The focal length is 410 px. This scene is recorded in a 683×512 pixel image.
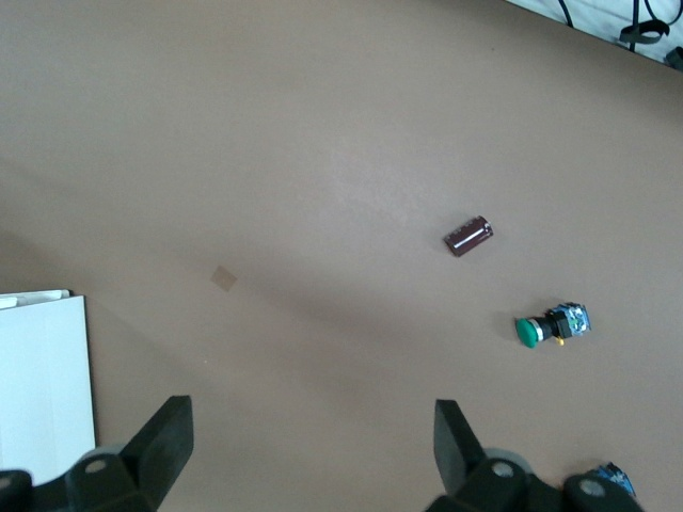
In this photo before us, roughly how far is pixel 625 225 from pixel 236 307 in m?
0.509

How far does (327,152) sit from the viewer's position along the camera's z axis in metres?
0.529

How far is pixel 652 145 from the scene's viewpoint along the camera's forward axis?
0.506 metres

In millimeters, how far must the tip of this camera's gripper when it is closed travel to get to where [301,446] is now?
439

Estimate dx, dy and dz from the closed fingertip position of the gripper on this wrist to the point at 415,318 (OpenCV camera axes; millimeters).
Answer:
(103, 19, 371)

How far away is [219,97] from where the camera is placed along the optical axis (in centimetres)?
53.3

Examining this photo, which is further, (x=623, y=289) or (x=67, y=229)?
(x=67, y=229)

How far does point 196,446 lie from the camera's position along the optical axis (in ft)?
1.846

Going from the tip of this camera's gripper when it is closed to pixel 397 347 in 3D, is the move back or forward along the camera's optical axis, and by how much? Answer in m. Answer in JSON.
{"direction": "forward", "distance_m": 0.375}

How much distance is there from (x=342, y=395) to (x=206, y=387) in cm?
18.4

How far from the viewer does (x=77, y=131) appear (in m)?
0.546

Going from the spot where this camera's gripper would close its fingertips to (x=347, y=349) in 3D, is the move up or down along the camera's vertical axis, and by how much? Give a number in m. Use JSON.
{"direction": "down", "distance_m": 0.061}

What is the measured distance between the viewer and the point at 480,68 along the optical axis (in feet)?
1.683

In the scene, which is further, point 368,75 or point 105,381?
point 105,381

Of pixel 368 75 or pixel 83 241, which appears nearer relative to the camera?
pixel 368 75

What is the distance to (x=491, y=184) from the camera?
520 mm

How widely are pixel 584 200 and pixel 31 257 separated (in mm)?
734

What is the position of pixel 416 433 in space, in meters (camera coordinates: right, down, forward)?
(0.096, 0.233, 0.544)

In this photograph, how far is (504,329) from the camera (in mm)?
530

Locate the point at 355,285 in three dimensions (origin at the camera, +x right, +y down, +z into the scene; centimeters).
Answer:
(1.5, 3.6, 53.7)

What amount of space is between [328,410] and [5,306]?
39.8 cm

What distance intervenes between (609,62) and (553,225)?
211 millimetres

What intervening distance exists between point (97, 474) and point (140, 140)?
0.529 metres

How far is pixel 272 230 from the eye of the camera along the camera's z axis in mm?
539

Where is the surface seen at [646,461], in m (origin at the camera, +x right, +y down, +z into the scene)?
(0.390, 0.264, 0.529)
